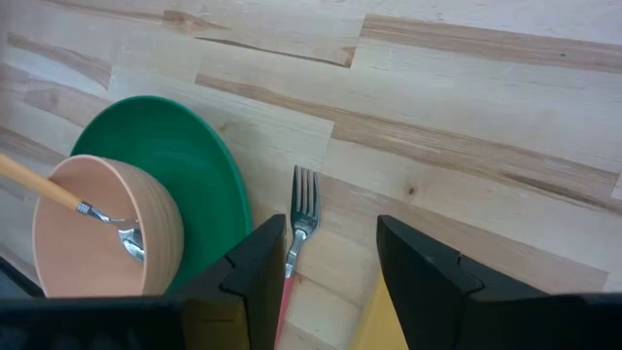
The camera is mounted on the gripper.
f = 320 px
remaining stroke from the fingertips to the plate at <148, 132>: 22.4 cm
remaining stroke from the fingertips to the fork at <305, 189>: 15.2 cm
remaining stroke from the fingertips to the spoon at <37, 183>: 16.3 cm
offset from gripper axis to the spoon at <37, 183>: Left: 25.4 cm; down: 4.9 cm
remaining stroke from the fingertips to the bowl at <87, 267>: 17.5 cm
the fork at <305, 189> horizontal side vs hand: Left
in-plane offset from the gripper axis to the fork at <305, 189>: Left: 1.4 cm; down: 5.0 cm
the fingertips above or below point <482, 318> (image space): Above
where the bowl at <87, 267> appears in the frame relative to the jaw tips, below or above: Below
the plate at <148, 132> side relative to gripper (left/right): Left
